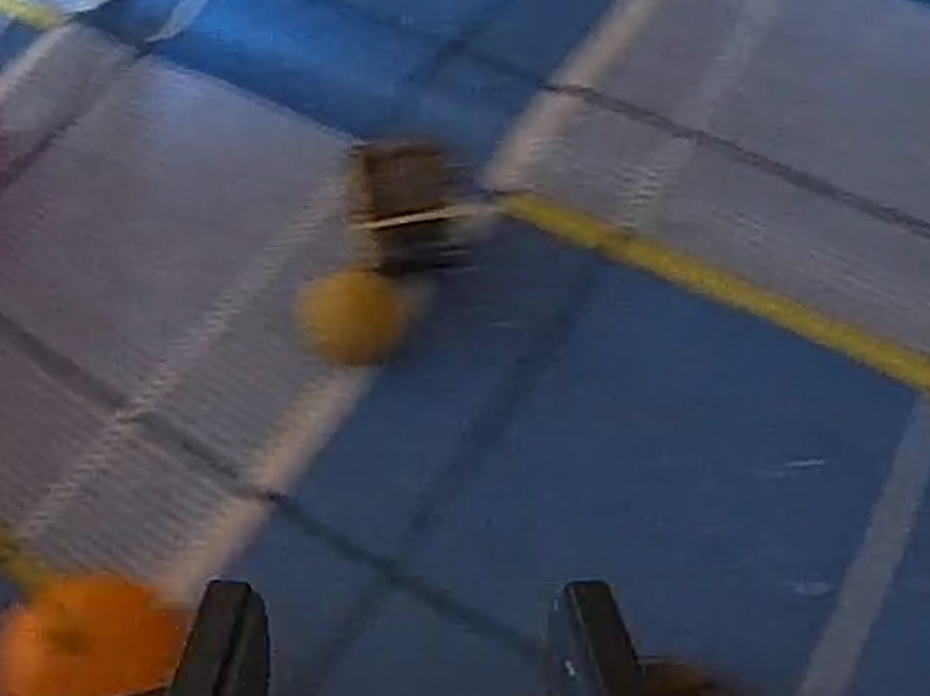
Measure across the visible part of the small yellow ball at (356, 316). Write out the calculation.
Real size ≈ 2.7 cm
Endpoints: (298, 316), (409, 316)
Size in the image = 409 - 298 = 111 px
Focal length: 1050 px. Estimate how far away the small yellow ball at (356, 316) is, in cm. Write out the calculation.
Distance from the camera = focal length * real size / size in the image = 1050 * 2.7 / 111 = 25.5 cm
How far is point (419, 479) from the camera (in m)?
0.240
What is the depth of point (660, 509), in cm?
23.0
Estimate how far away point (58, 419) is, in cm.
25.6
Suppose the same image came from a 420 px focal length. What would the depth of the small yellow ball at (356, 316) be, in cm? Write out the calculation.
Distance from the camera = focal length * real size / size in the image = 420 * 2.7 / 111 = 10.2 cm
